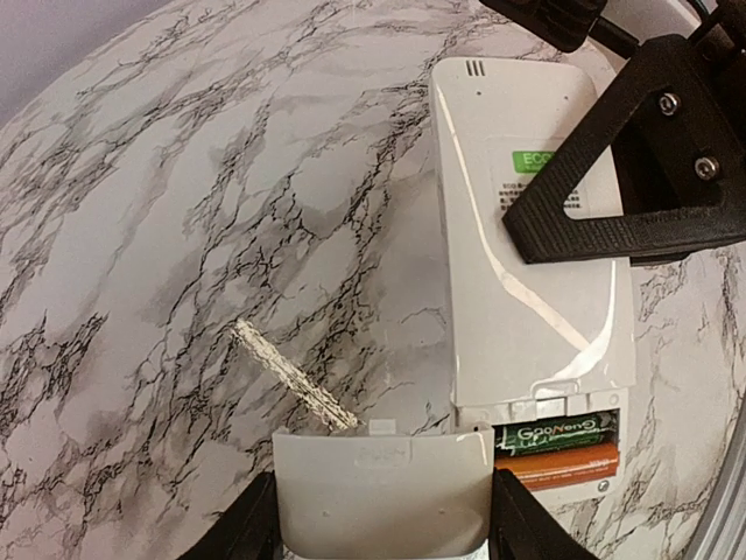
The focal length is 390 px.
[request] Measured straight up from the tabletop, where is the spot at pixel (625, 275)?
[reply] around 0.118 metres
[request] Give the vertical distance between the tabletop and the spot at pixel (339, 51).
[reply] around 0.000 metres
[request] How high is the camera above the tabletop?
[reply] around 0.202 metres
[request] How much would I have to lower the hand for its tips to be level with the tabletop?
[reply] around 0.096 metres
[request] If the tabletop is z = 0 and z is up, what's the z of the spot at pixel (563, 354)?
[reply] around 0.110 metres
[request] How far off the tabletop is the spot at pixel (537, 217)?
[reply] around 0.125 metres
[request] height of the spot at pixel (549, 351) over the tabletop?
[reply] around 0.110 metres
